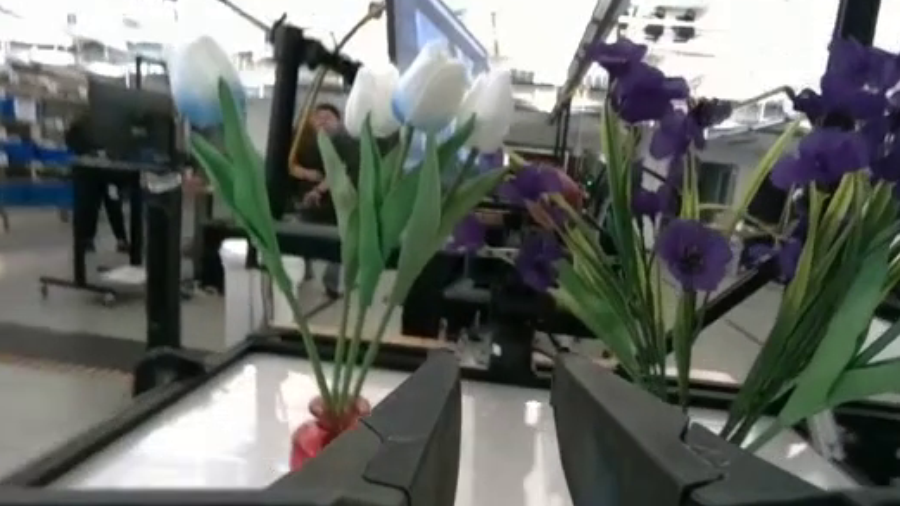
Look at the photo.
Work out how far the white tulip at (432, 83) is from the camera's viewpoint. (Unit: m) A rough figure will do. 0.30 metres.
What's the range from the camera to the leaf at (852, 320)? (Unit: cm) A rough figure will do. 26 centimetres.
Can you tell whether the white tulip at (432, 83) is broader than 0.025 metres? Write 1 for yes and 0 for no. 1
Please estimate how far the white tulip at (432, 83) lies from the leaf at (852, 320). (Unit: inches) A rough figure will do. 9 inches.
